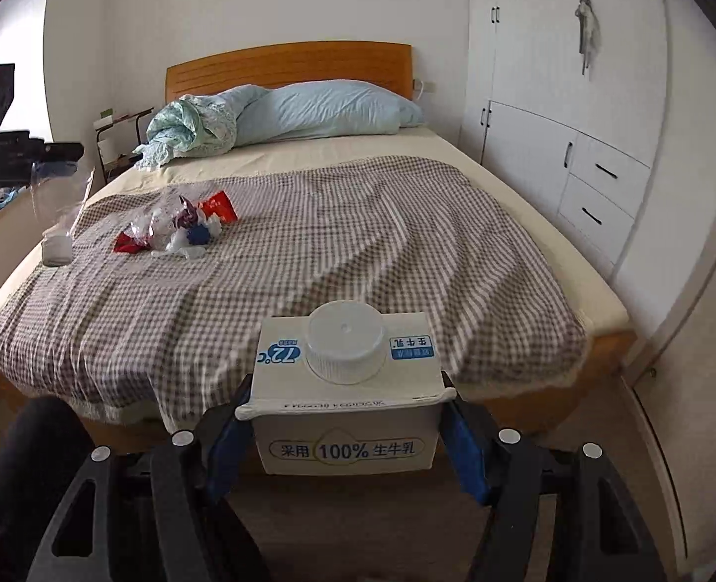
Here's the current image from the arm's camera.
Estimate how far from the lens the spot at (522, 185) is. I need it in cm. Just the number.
142.5

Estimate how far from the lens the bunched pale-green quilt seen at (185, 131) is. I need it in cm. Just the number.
109.7

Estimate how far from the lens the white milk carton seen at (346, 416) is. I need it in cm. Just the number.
9.6

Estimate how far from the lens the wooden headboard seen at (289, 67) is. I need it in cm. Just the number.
159.3

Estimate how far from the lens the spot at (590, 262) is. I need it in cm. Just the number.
98.8

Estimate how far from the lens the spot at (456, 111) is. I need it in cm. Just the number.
195.8

